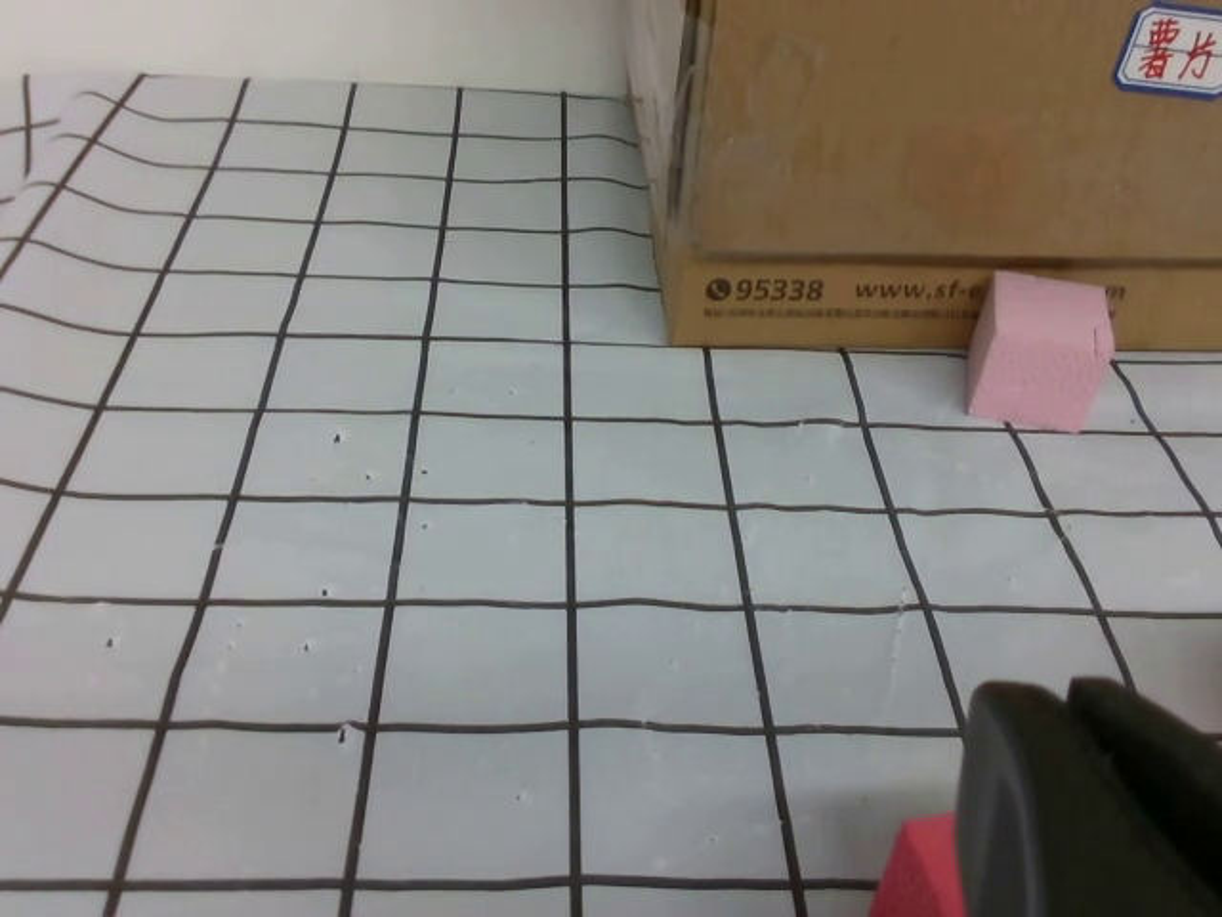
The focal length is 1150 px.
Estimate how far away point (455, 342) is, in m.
0.403
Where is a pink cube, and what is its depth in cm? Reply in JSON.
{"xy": [1041, 344], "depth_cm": 36.5}
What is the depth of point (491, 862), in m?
0.256
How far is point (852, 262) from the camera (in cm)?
38.4
